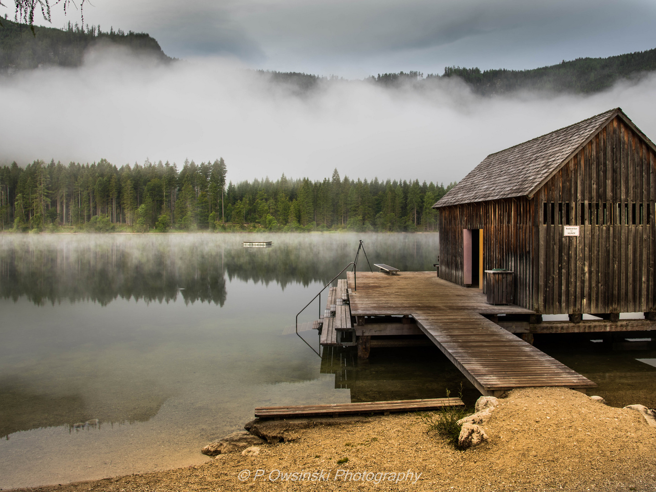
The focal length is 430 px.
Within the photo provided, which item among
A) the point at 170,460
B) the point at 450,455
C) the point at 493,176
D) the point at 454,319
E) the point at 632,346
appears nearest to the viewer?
the point at 450,455

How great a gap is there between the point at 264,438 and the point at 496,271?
791 centimetres

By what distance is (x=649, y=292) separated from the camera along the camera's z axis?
37.1 feet

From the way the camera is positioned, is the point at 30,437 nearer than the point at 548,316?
Yes

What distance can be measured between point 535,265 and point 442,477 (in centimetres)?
765

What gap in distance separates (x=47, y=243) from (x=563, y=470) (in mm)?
82025

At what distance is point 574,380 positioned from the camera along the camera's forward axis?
6.87 meters

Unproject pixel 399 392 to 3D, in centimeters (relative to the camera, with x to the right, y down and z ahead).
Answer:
(155, 321, 934)

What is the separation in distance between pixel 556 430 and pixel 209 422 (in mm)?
5786

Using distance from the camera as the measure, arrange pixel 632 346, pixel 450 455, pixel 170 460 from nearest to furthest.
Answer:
pixel 450 455 → pixel 170 460 → pixel 632 346

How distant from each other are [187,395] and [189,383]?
2.90 feet

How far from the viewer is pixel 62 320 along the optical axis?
57.8 feet

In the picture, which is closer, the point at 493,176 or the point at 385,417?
the point at 385,417

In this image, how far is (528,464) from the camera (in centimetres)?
477

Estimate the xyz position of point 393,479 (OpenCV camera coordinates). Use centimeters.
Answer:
(75, 268, 490)

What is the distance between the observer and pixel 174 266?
3689 centimetres

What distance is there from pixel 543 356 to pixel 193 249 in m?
53.9

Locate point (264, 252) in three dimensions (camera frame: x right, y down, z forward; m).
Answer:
(-7.77, 0.83, 52.60)

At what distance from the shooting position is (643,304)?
445 inches

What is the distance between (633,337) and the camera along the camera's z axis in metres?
14.3

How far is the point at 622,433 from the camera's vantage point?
17.3ft

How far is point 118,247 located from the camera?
60.1 meters
